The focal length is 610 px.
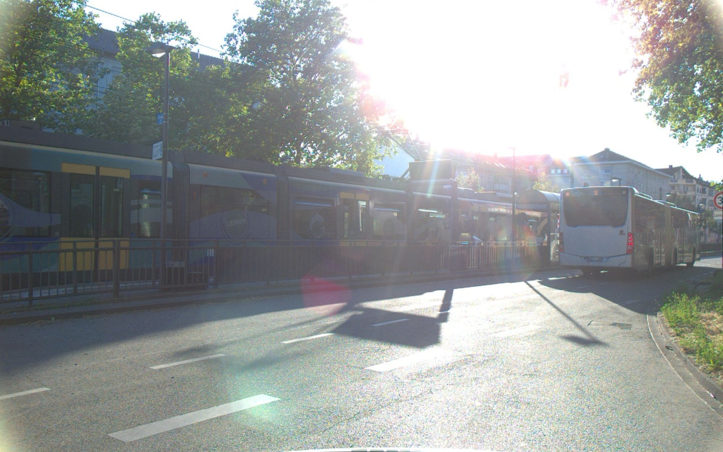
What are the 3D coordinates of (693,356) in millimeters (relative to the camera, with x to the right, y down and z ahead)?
(3900, 1532, 7271)

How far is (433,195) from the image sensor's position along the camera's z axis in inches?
946

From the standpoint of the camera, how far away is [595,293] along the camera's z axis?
15652 mm

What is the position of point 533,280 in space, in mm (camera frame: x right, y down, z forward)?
(5309, 1766, 19500)

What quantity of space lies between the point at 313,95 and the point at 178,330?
98.9 feet

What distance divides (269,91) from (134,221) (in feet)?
91.9

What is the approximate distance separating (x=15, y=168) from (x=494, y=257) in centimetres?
1572

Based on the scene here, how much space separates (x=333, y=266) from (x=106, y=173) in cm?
554

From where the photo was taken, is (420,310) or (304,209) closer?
(420,310)

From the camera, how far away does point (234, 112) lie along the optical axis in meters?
37.0

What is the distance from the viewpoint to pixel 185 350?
7.39 m

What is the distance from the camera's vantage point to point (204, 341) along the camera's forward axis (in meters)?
7.94

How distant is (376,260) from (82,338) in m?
9.18

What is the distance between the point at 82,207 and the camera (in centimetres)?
1265

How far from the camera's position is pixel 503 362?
6.89 m

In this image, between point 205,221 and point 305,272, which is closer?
point 305,272

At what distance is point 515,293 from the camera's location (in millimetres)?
15172

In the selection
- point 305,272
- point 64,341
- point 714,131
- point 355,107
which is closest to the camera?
point 64,341

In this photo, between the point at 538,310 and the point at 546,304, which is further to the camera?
the point at 546,304

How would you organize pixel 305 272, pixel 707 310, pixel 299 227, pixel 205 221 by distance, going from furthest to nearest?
pixel 299 227
pixel 205 221
pixel 305 272
pixel 707 310

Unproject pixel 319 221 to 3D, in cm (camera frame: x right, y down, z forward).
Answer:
(-146, -3, 1858)

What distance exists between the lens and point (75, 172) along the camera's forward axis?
12.5 metres

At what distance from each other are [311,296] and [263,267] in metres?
1.19
